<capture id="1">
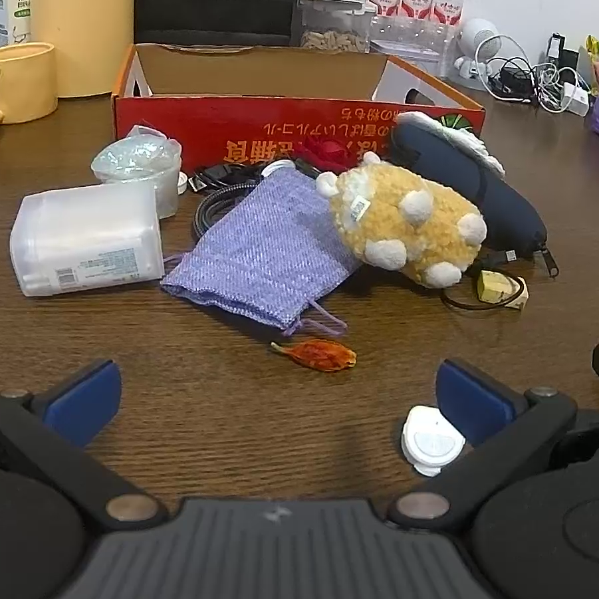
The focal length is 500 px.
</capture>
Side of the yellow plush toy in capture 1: right.
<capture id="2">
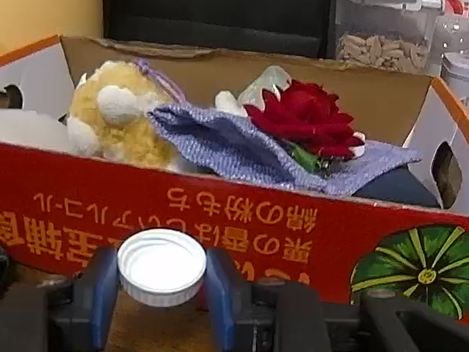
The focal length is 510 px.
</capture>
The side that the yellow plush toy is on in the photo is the left.
